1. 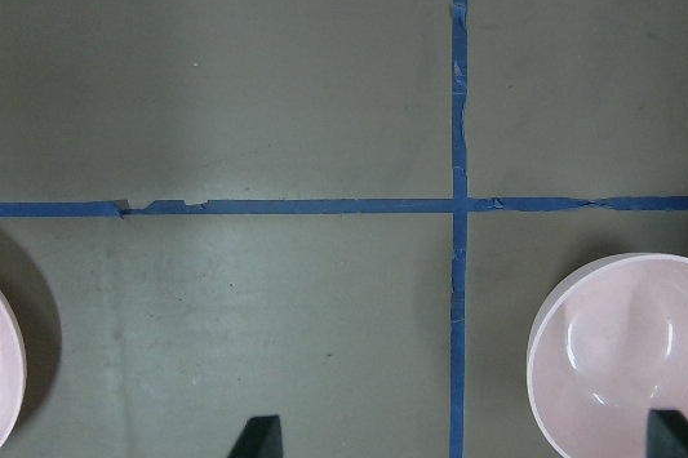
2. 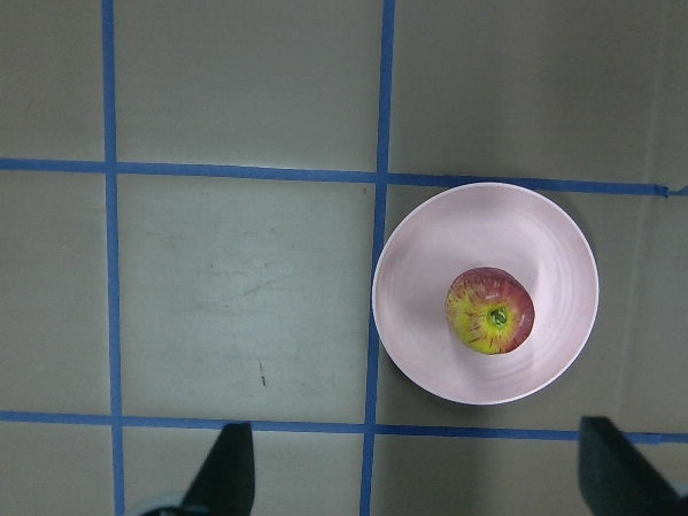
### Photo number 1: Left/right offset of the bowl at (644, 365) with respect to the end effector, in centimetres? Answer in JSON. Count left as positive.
{"left_cm": -15.3}

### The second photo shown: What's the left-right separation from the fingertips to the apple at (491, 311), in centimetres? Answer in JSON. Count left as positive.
{"left_cm": -8.2}

